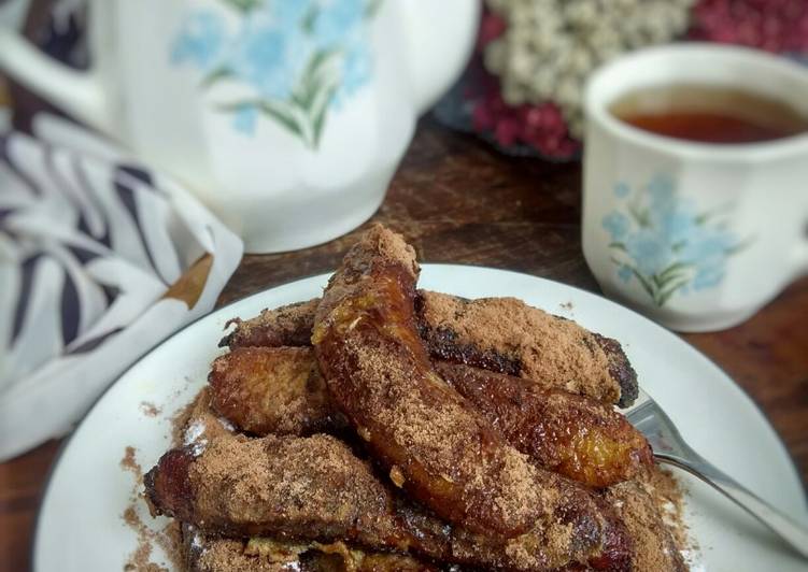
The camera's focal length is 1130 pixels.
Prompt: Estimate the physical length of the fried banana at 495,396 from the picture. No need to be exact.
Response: ~12 centimeters

